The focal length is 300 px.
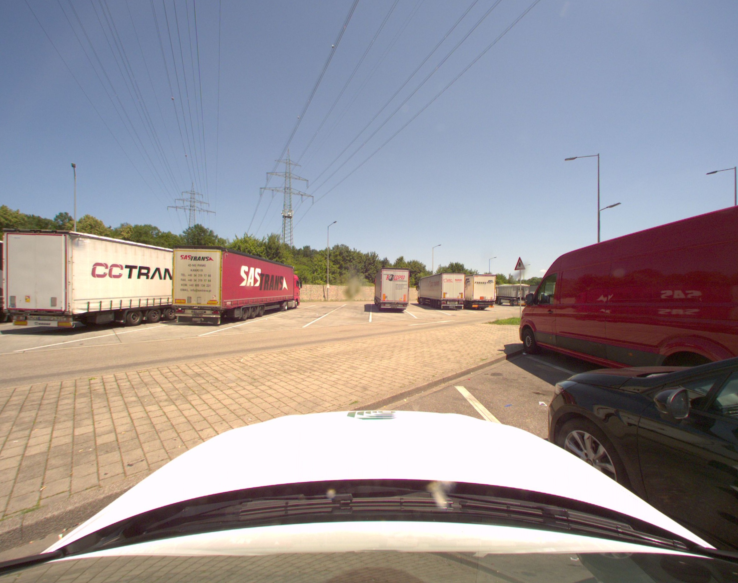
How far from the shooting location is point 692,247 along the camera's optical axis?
377cm

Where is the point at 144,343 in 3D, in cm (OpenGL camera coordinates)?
(-770, -178, -1010)

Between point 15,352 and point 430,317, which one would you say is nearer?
point 15,352

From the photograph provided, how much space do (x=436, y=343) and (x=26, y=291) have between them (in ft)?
50.8

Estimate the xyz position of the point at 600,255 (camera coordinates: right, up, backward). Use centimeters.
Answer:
(420, 64, -547)

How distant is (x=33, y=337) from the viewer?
11108 millimetres

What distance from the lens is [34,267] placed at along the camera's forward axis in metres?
11.4

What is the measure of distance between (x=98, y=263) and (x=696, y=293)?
1779 cm

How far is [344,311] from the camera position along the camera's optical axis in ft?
89.6

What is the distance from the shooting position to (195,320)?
1520 centimetres

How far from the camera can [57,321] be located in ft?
38.4

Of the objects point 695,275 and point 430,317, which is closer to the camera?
point 695,275

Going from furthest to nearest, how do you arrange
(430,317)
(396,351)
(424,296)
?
(424,296) > (430,317) > (396,351)

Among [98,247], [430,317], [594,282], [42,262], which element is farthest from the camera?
[430,317]

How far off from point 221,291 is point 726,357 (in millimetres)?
16325

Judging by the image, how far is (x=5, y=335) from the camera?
11.5m

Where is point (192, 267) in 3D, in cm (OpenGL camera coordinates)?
(-890, 117, -1500)

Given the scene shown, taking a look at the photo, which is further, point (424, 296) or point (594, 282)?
point (424, 296)

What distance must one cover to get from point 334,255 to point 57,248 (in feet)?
150

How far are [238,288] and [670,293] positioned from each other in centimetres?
1731

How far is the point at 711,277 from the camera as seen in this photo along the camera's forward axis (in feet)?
11.5

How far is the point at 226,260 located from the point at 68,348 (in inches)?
289

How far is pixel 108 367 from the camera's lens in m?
6.39
